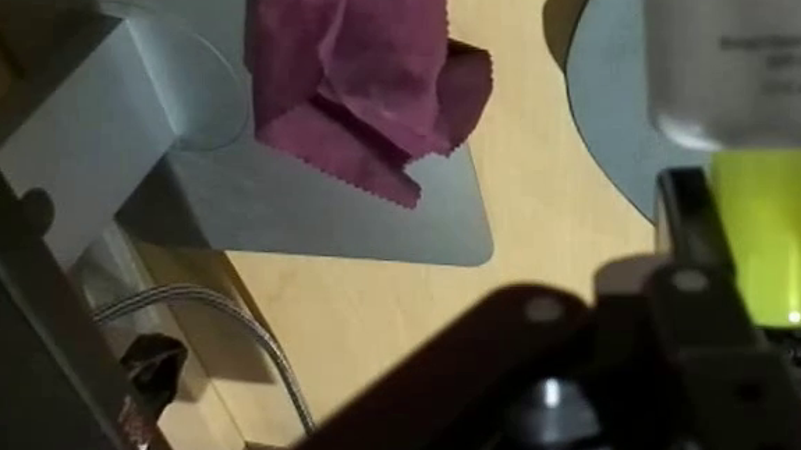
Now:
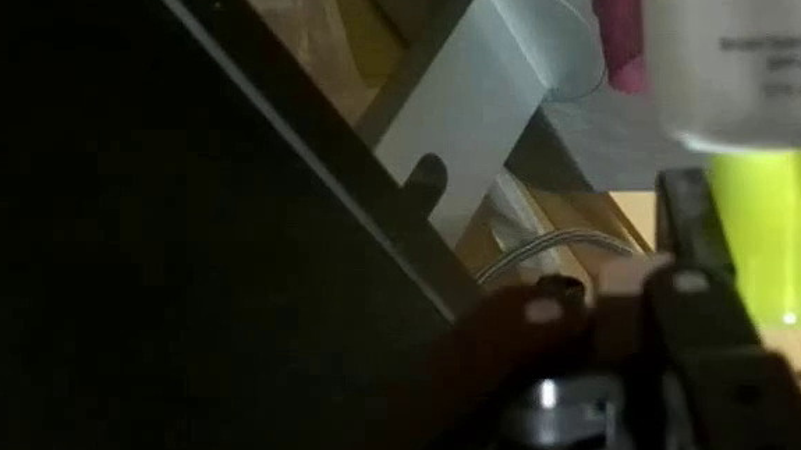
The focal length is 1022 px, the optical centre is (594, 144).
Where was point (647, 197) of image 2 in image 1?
[272, 256]
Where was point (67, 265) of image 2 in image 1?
out of view
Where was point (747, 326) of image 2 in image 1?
on the gripper
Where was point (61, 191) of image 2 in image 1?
out of view
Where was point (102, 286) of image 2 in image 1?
out of view
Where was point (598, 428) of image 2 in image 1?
on the gripper
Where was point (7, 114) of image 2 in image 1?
out of view
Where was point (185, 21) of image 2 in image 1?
out of view
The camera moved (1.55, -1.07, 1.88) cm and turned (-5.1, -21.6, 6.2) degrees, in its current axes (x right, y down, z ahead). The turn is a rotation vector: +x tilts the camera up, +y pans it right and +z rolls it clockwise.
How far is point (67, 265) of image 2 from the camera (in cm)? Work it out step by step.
In image 1: out of view, so can't triangulate
Depth by eye ~ 24.1 cm
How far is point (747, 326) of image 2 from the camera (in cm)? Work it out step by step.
In image 1: it moves with the camera, so can't triangulate
Depth by eye ~ 11.8 cm
